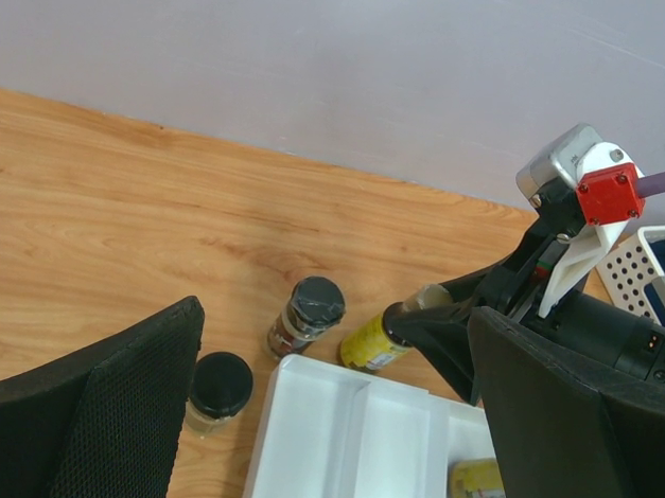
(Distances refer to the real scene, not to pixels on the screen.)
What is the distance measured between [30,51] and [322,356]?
0.383 meters

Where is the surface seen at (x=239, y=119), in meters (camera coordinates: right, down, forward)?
(-0.098, -0.136, 0.482)

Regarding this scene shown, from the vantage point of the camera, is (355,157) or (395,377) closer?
(395,377)

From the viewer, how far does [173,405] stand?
4.76 inches

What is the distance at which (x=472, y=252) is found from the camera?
55.2 centimetres

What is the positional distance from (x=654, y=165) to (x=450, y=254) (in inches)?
10.74

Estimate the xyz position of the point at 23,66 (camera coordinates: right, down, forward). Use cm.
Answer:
(-28.6, -17.0, 42.7)

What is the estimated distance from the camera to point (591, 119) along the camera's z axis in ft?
1.578

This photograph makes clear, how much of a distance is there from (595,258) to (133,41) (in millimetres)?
402

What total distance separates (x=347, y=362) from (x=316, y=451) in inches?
3.11

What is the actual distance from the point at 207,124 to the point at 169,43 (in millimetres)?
96

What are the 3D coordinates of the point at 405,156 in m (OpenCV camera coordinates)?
(0.085, -0.107, 0.531)

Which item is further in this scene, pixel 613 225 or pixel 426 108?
pixel 426 108

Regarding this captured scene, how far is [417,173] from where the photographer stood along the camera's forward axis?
0.556 metres

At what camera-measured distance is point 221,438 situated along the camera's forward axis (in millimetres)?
366

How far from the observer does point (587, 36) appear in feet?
1.304

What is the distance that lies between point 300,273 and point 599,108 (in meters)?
0.353

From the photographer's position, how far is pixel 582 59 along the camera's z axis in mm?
417

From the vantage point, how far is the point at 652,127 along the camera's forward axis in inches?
19.33

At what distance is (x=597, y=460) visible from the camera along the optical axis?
0.075m

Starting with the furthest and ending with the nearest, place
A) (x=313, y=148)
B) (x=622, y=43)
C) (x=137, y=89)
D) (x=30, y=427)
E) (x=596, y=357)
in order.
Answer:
(x=313, y=148)
(x=137, y=89)
(x=622, y=43)
(x=596, y=357)
(x=30, y=427)

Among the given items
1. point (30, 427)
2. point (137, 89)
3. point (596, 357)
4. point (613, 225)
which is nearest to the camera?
point (30, 427)

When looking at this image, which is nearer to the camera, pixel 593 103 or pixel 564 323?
pixel 564 323
